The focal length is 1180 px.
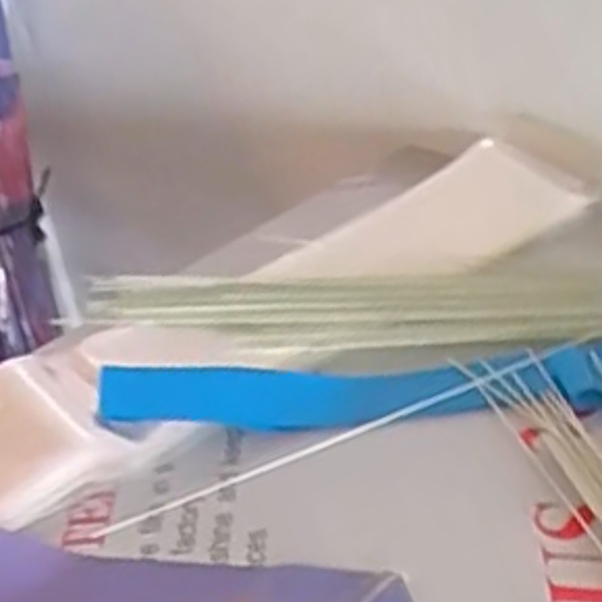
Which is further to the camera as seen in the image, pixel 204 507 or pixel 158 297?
pixel 158 297

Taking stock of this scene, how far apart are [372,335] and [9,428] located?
21.8 centimetres

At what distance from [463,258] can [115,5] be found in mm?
694

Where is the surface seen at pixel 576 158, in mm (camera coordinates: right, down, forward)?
(197, -102, 841)

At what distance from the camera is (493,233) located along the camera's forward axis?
2.637 ft

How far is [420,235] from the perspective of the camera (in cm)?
80.0

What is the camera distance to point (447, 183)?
0.845 m

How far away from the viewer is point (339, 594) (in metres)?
0.554

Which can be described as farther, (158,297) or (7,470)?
(158,297)

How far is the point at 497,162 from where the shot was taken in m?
0.853

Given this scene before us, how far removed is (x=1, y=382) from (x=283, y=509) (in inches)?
7.27

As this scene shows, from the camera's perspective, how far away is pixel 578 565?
553 millimetres

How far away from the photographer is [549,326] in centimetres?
70.7

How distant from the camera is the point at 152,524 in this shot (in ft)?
2.007

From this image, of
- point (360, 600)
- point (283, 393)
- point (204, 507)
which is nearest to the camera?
point (360, 600)

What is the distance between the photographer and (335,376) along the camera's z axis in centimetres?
69.7

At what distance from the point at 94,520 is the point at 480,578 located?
0.208 m

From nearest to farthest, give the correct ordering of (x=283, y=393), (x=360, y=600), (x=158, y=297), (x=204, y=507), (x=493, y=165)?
(x=360, y=600)
(x=204, y=507)
(x=283, y=393)
(x=158, y=297)
(x=493, y=165)

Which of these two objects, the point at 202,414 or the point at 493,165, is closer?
the point at 202,414

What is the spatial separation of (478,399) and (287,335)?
12.8 centimetres

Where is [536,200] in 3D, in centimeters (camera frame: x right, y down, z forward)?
(16.5, -7.1, 82.3)

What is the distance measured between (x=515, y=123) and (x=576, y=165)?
0.178 ft

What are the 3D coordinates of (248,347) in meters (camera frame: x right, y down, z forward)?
(-0.032, 0.028, 0.710)
